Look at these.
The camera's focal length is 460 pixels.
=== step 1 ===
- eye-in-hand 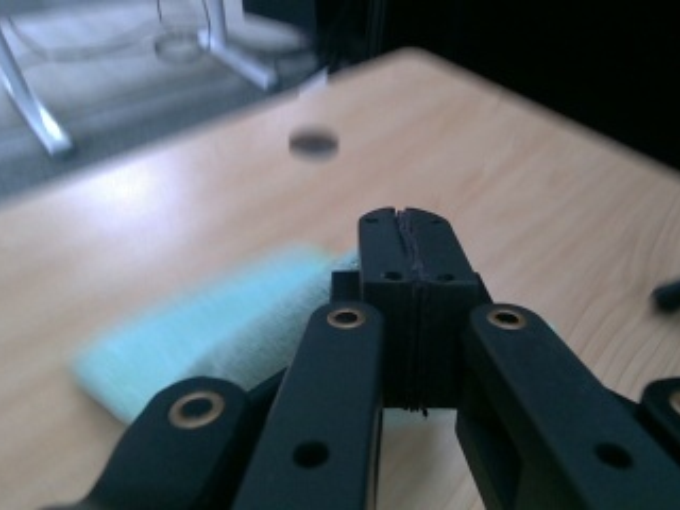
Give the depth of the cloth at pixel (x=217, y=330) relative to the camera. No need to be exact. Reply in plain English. It's roughly 301mm from the lens.
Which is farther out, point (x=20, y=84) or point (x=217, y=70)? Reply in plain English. That's point (x=217, y=70).
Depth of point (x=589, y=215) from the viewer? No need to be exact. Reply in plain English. Maybe 401mm.
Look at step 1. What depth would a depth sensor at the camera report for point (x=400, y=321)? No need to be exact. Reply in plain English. It's about 90mm away.
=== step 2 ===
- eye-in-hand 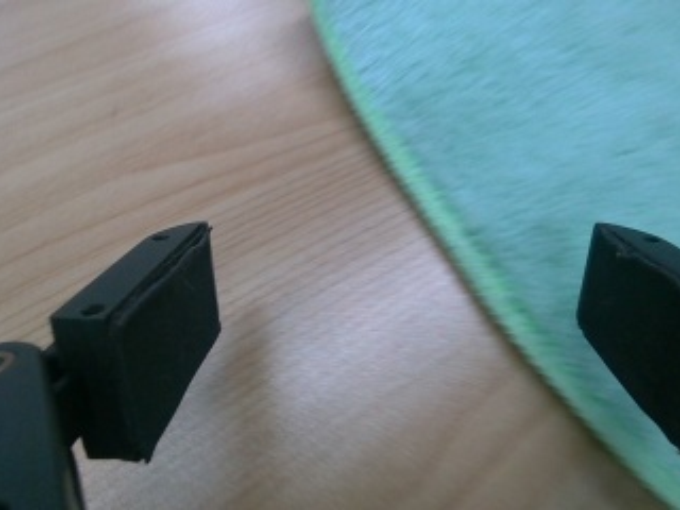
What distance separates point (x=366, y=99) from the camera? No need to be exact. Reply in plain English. Around 148mm.
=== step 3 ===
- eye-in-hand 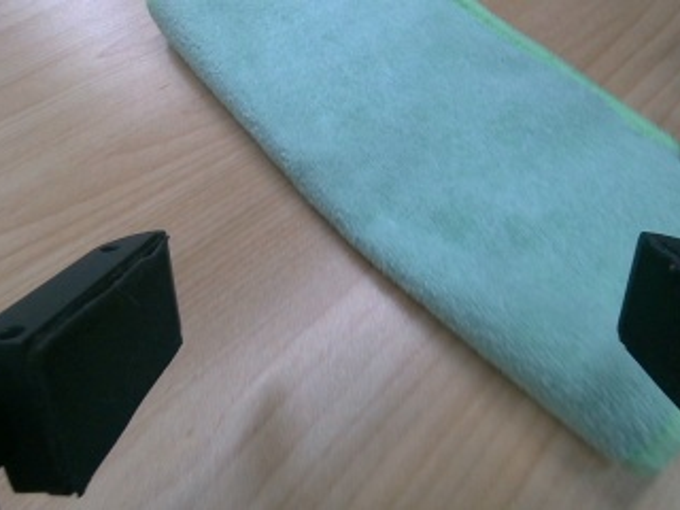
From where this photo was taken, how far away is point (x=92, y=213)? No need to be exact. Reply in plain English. Close to 173mm.
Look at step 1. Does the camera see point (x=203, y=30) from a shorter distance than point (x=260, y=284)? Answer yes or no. no
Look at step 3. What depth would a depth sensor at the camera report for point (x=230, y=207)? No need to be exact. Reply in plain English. About 171mm from the camera.
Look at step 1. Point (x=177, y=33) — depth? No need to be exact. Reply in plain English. That's 2154mm.
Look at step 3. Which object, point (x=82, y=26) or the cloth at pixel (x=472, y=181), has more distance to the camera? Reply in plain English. Probably point (x=82, y=26).
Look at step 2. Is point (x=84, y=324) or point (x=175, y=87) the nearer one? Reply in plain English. Point (x=84, y=324) is nearer.
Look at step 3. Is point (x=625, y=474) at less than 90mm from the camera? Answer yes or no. no
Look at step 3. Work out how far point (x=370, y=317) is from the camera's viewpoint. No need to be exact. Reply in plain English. Looks like 149mm.
